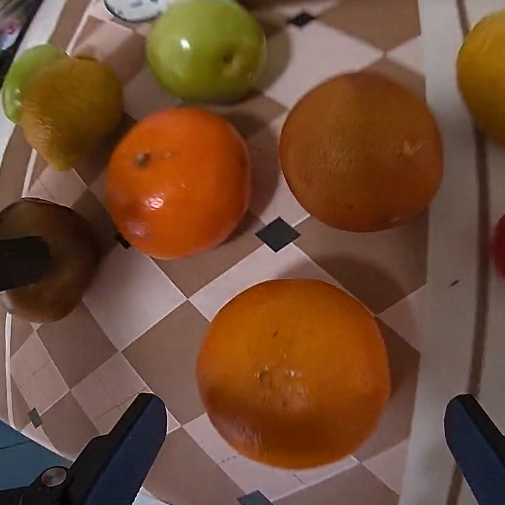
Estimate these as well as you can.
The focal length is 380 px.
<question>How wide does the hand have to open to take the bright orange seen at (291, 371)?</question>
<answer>Approximately 6.0 cm.</answer>
